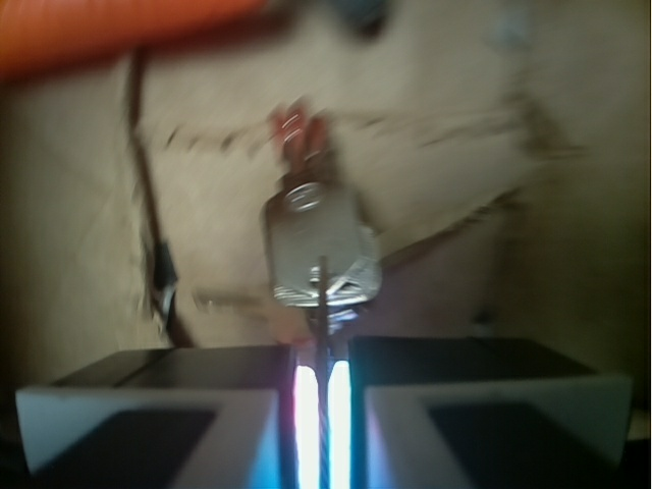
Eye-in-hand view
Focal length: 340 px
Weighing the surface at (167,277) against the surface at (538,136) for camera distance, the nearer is the surface at (538,136).
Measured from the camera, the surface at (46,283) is 108 mm away.
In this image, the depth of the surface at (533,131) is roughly 82 mm.
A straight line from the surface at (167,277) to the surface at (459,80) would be 99 mm long.
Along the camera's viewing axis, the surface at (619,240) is 85 mm out.
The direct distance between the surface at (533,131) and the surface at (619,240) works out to 40 mm.
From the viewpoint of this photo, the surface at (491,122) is 83 mm away.
